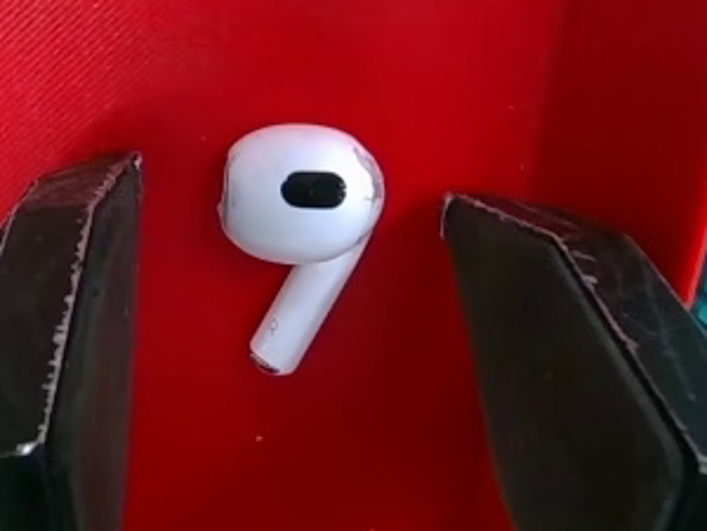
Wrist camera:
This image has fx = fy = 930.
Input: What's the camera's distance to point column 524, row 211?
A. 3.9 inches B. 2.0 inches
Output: A
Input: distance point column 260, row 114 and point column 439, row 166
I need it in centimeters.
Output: 2.1 centimeters
